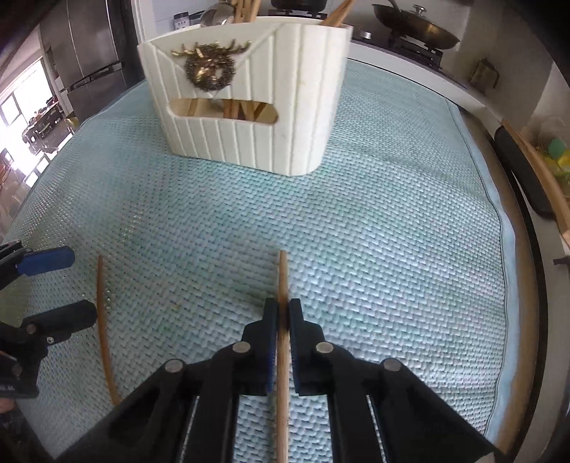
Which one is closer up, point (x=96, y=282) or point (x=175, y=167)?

Point (x=96, y=282).

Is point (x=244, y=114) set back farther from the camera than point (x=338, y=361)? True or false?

True.

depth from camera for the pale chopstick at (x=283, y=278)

0.133 metres.

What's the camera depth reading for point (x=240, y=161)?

0.178 metres.

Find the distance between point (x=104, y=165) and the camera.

0.195 metres.

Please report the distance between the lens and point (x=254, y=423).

0.098 metres.

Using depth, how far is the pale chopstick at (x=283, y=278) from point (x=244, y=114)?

0.124 metres.

